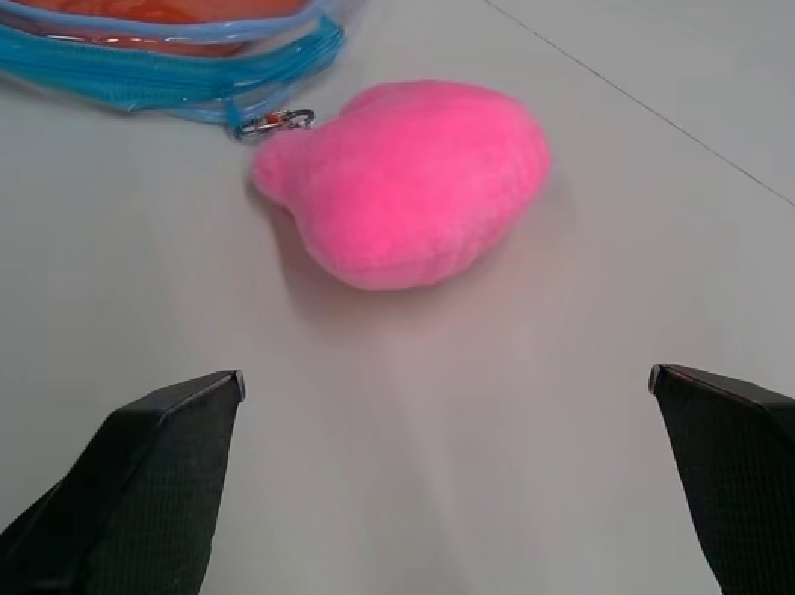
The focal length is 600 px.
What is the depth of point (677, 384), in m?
0.09
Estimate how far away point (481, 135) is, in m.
0.20
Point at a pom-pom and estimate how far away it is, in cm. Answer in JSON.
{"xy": [407, 181], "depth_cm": 18.4}
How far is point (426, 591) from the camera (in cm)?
17.6
